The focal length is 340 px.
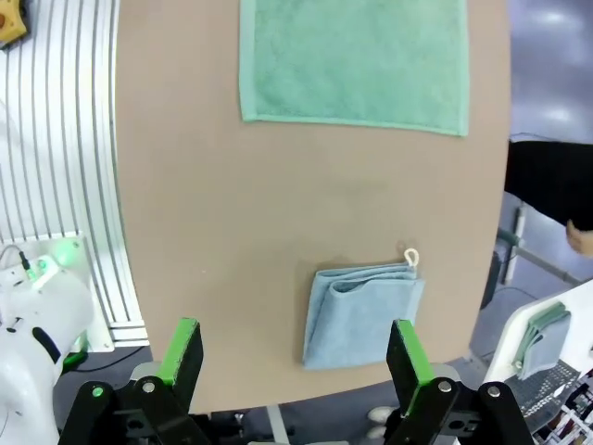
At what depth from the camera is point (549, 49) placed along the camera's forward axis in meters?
1.48

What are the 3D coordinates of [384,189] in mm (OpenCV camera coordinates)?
(120, -54, 455)

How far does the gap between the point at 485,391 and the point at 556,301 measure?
2.949ft

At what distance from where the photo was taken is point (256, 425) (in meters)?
1.71

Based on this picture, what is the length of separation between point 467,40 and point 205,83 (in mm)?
395

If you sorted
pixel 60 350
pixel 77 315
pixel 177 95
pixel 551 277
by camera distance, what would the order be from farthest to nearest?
pixel 551 277
pixel 77 315
pixel 60 350
pixel 177 95

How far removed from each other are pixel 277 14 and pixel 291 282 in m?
0.35

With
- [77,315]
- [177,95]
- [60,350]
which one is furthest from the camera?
[77,315]

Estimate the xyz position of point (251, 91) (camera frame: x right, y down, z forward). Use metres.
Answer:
(-0.055, -0.162, 0.373)

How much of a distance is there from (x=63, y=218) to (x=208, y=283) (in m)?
0.30

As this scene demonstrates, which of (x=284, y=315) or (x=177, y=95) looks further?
(x=284, y=315)

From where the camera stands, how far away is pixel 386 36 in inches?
15.27

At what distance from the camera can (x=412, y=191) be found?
46.8 centimetres

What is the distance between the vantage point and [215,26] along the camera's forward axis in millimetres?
337

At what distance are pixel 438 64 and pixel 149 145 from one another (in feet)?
1.34

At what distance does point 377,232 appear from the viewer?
1.556 ft

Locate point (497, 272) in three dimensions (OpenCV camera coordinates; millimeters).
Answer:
(831, 181, 1224)

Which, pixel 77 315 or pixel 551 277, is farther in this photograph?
pixel 551 277

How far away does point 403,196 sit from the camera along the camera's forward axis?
46.7 centimetres

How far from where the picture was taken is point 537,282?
1955 millimetres

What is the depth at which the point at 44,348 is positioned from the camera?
0.34m

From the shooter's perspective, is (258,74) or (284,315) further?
(284,315)

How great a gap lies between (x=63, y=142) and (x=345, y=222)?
46.6 centimetres
